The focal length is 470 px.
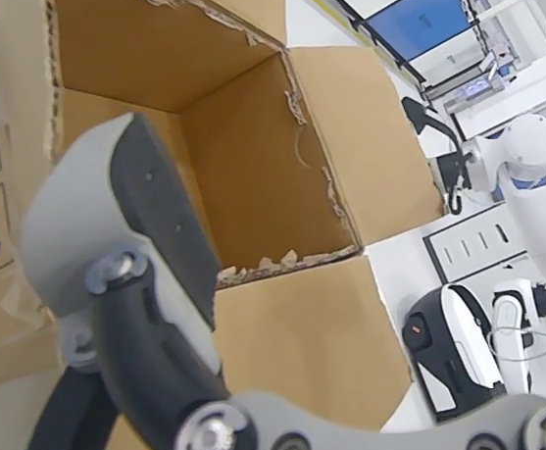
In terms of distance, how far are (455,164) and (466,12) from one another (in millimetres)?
4636

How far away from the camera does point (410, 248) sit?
3.023 metres

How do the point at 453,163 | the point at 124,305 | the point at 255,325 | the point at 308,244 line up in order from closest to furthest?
the point at 124,305 → the point at 255,325 → the point at 308,244 → the point at 453,163

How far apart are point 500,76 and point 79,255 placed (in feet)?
22.473

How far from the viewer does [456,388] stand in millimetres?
2171

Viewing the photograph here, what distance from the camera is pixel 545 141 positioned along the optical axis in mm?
541

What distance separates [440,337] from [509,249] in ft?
3.596

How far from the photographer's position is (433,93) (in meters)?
5.831

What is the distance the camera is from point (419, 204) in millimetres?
520

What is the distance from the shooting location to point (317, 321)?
1.131 ft

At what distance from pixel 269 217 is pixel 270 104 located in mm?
120

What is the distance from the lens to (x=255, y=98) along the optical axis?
51.5 centimetres

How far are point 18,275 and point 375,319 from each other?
28.8 cm

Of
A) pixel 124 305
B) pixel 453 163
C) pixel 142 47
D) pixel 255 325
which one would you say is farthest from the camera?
pixel 453 163

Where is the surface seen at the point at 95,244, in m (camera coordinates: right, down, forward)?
(-0.029, 0.003, 0.089)

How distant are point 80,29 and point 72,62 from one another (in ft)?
0.159

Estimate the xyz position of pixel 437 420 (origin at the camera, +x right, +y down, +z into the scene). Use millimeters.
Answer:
(764, 918, 2264)

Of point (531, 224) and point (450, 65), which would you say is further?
point (450, 65)

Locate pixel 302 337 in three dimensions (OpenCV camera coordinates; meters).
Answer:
(0.020, 0.072, 0.322)

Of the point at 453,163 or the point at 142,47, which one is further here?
the point at 453,163

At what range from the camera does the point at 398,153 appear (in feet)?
1.781

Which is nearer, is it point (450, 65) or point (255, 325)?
point (255, 325)

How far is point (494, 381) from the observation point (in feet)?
6.937
